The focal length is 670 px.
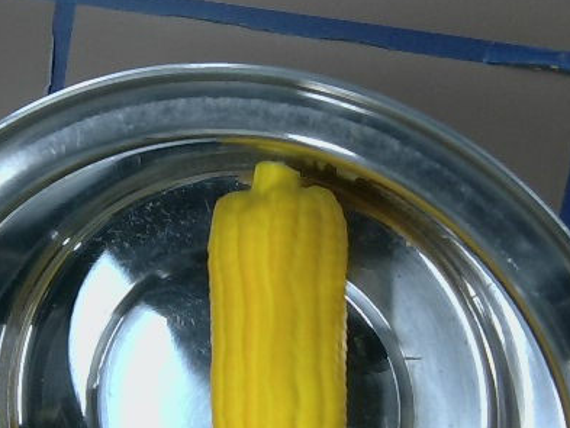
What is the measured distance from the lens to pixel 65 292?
261mm

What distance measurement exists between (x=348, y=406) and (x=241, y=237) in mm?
104

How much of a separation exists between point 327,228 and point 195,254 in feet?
0.266

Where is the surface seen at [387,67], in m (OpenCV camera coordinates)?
(0.045, -0.064, 0.301)

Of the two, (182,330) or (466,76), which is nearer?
(182,330)

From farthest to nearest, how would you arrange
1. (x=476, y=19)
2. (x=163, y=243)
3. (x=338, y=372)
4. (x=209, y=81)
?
(x=476, y=19) > (x=163, y=243) > (x=338, y=372) > (x=209, y=81)

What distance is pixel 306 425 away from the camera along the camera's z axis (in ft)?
0.669

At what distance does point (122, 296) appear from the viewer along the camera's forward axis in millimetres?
274

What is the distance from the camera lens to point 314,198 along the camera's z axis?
0.679 ft

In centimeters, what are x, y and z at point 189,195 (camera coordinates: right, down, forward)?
(-3.6, -0.7, 25.3)

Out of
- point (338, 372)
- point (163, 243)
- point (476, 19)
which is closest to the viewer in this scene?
point (338, 372)

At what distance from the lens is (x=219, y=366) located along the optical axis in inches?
8.33

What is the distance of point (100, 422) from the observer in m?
0.278

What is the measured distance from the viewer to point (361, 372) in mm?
269

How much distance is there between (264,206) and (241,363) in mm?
49

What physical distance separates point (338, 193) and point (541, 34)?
129 mm

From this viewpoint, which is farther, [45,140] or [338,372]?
[338,372]

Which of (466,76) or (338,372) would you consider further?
(466,76)

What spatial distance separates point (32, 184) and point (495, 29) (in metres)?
0.207

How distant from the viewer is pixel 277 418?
202mm

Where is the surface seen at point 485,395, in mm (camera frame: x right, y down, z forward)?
(73, 67, 249)

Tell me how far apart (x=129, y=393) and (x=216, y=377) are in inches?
3.24

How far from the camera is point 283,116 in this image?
0.598 feet
